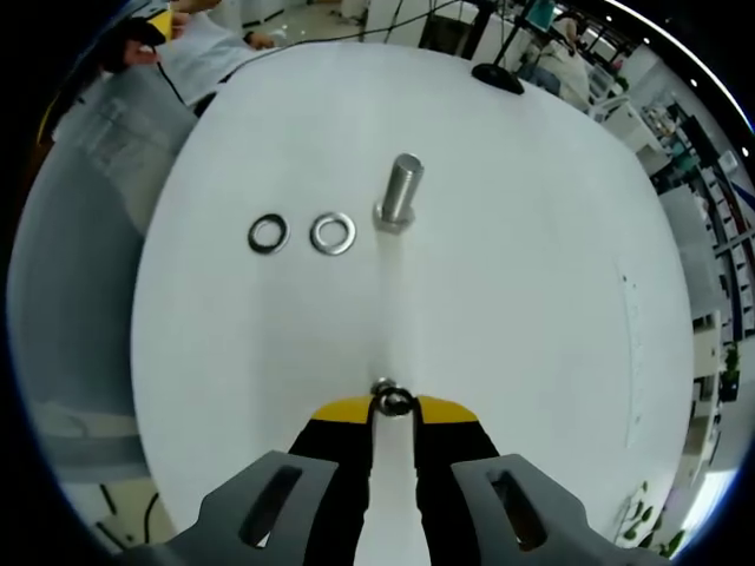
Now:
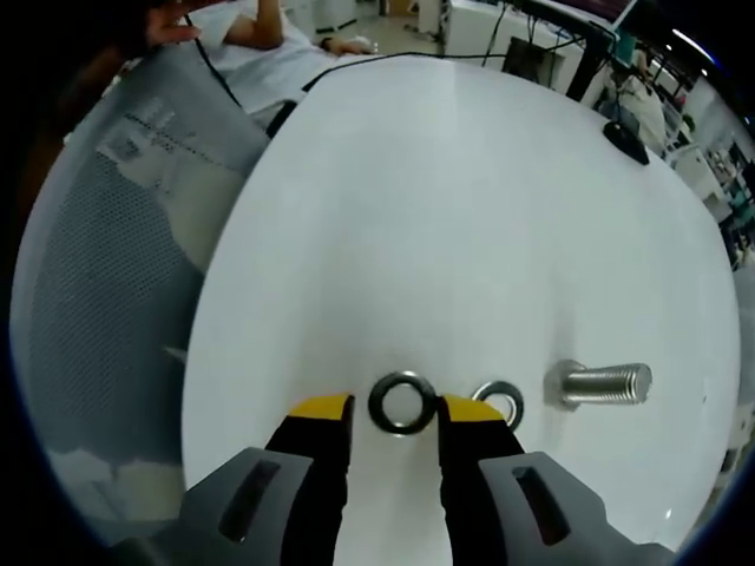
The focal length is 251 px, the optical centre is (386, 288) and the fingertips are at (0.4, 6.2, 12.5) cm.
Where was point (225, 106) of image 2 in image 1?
[171, 101]
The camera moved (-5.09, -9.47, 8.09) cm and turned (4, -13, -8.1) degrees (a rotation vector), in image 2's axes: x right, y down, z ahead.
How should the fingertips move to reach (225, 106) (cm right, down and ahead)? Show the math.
In image 1: (171, 101)
Lens distortion: too large to triangulate
Depth by eye ≈ 14.1 cm
Right of the camera ≈ -14.1 cm
Down from the camera ≈ -15.9 cm
Offset = (right, down, depth) − fingertips = (-14.1, -15.9, 14.1) − (0.4, 6.2, 12.5) = (-14.5, -22.1, 1.6) cm
Between the fingers? no
